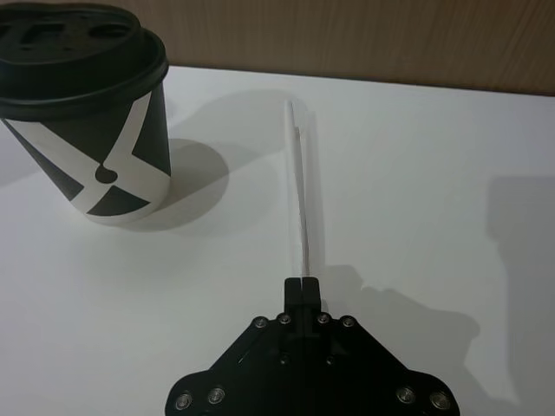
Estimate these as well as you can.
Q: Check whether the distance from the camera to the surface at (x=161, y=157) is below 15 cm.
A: no
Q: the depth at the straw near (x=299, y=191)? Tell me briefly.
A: Roughly 23.9 cm.
